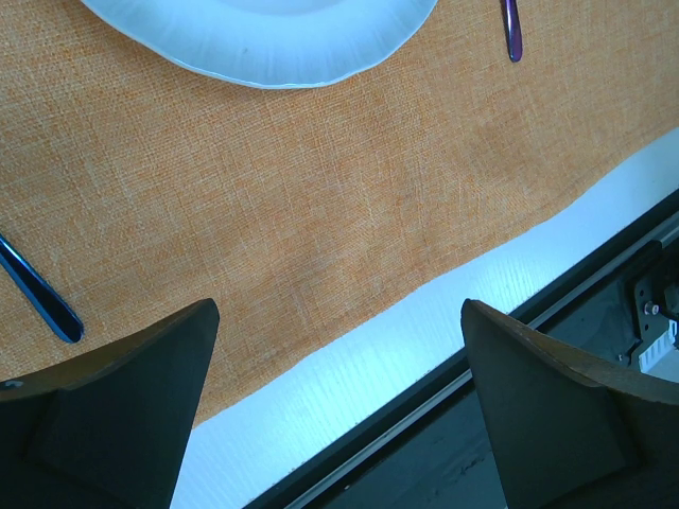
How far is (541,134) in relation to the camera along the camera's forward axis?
292mm

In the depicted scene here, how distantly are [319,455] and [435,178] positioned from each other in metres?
0.194

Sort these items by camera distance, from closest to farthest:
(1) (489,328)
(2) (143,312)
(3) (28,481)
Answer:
(3) (28,481) < (1) (489,328) < (2) (143,312)

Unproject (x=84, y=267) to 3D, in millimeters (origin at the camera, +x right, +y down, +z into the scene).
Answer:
(-120, 3, 192)

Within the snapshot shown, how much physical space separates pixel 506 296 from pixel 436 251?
0.305ft

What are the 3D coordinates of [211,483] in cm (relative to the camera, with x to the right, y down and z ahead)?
(-7.7, 13.0, 24.2)

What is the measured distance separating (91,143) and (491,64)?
0.779ft

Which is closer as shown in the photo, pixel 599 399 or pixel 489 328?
pixel 599 399

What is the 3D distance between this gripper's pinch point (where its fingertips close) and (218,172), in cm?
10.5

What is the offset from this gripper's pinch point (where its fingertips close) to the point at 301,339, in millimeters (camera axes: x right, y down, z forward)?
(-22, 28, 92)

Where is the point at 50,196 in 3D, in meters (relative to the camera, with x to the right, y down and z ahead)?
(-0.128, -0.028, 0.180)

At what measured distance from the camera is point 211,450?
238 mm

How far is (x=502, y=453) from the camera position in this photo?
114 mm

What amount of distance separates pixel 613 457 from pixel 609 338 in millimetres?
384

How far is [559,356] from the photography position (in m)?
0.091

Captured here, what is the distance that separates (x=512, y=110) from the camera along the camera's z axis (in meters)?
0.279

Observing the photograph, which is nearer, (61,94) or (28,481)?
(28,481)

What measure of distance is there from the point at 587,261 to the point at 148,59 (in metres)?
0.362

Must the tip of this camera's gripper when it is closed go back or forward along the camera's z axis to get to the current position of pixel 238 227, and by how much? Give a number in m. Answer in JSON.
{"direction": "forward", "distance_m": 0.068}

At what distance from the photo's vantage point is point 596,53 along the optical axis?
30.8 cm

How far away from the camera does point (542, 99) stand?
0.291 m

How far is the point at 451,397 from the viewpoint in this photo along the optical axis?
0.318m

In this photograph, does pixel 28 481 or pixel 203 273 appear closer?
pixel 28 481

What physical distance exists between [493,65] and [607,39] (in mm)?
116

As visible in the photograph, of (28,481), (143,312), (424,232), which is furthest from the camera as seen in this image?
(424,232)

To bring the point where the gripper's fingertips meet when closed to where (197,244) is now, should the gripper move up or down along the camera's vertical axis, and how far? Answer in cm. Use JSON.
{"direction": "up", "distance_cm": 2.6}

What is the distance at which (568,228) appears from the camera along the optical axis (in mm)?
338
